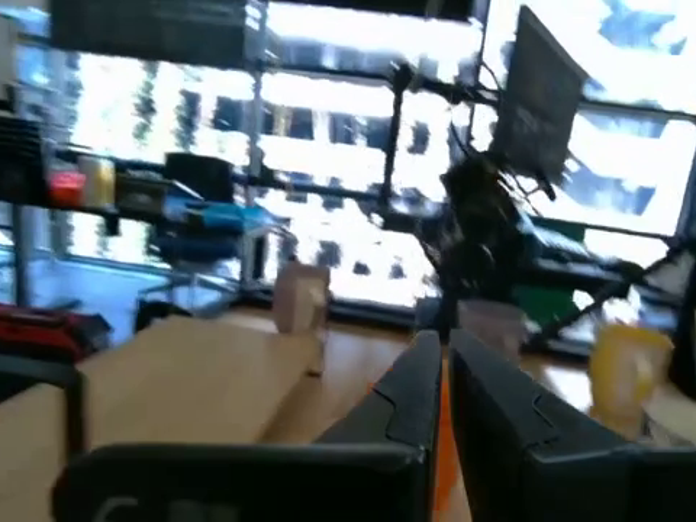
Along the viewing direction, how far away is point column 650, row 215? 307.0 cm
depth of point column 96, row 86 336.0 cm
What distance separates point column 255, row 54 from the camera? 313.2 cm
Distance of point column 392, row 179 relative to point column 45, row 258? 324.5 cm
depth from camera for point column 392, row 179 141.4 cm
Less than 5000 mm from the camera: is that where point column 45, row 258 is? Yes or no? Yes
